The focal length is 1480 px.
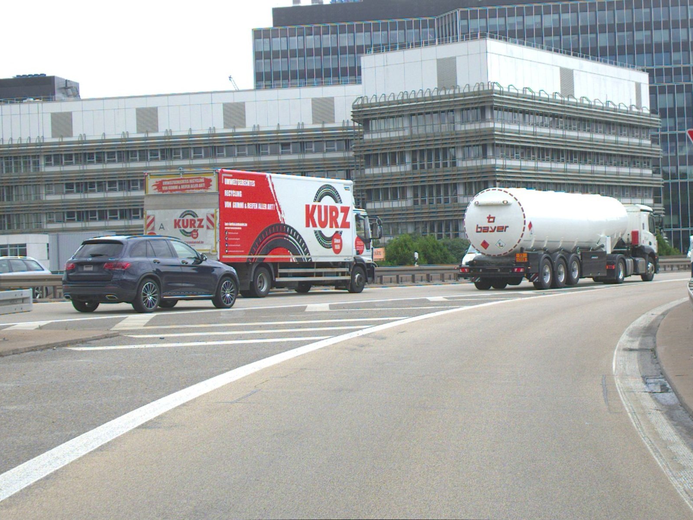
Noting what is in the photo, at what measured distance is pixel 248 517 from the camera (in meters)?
8.21

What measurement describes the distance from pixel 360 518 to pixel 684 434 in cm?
452

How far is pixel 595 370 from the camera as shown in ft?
57.7

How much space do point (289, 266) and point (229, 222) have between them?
14.8 ft

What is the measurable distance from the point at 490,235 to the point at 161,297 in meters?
18.7

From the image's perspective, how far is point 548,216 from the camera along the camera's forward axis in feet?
161

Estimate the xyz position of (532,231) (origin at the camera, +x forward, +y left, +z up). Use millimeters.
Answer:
(47920, -6008, 920)

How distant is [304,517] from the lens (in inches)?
325

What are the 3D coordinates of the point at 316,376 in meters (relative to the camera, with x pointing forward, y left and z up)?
(16.56, 0.33, -1.29)

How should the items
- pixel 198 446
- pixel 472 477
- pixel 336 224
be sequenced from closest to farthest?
pixel 472 477 < pixel 198 446 < pixel 336 224

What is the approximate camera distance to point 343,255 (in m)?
45.2

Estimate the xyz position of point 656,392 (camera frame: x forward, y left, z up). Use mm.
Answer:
(15118, -3162, -1340)

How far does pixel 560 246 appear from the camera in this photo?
166 feet

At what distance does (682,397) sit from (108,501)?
7.56m

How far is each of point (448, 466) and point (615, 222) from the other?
150ft

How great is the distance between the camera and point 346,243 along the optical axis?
150ft

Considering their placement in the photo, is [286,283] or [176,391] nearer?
[176,391]

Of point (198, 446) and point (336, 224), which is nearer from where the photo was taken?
point (198, 446)

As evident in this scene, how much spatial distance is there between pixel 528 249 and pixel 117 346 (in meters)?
28.4

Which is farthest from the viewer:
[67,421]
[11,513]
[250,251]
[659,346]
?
[250,251]

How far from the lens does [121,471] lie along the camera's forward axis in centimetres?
985

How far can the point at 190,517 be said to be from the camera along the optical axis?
8.22 meters

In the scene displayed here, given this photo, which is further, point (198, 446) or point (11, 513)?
point (198, 446)
